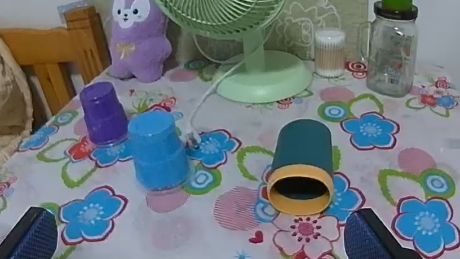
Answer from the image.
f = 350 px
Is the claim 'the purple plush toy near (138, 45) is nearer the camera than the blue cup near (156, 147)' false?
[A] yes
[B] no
[A] yes
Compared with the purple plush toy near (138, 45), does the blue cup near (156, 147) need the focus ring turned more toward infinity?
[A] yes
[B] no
[B] no
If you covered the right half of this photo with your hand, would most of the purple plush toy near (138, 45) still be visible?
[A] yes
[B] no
[A] yes
